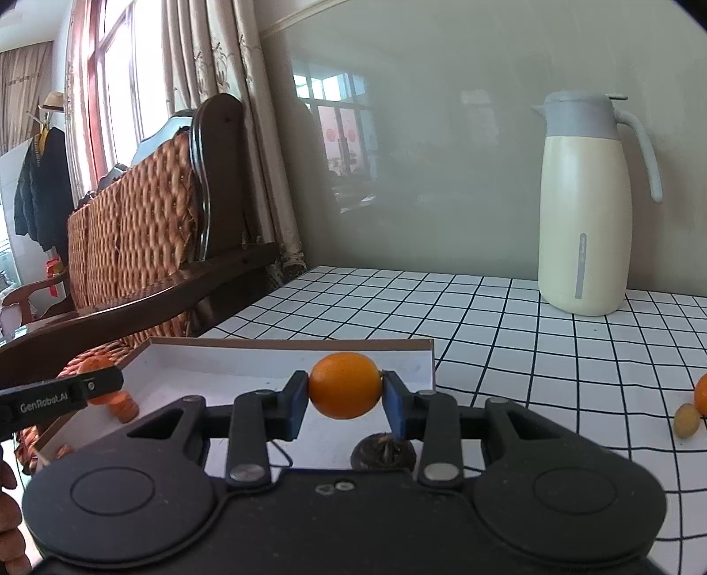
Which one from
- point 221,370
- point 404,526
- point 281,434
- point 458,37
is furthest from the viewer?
point 458,37

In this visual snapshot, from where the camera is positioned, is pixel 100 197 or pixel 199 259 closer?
pixel 199 259

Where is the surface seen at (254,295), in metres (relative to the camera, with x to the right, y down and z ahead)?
(-0.190, -0.009, 0.664)

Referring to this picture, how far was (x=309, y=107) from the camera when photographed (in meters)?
0.578

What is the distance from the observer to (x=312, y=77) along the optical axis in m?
0.545

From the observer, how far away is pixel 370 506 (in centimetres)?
4.9

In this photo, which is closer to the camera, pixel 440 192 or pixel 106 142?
pixel 440 192

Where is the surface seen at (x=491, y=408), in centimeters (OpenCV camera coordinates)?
(4.1, 3.1, 8.4)

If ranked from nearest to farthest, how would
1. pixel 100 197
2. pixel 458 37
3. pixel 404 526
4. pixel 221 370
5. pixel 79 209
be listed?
pixel 404 526
pixel 221 370
pixel 458 37
pixel 100 197
pixel 79 209

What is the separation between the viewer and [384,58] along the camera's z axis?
46.1 centimetres

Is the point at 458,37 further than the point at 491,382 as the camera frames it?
Yes

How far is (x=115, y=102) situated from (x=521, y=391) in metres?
2.054

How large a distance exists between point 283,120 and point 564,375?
676 mm

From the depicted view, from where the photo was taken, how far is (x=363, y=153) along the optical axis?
1.852ft

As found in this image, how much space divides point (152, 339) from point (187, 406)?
33.5cm

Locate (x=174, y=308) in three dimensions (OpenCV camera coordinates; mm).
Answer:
(-272, 12, 472)

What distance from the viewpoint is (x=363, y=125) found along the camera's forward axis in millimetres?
540

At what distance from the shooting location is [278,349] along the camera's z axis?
0.311 metres

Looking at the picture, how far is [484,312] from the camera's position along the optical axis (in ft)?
1.290

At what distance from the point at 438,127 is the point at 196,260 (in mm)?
503

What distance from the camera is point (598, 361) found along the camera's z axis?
10.10 inches

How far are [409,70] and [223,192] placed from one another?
41.7 centimetres

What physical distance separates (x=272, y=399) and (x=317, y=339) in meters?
0.304
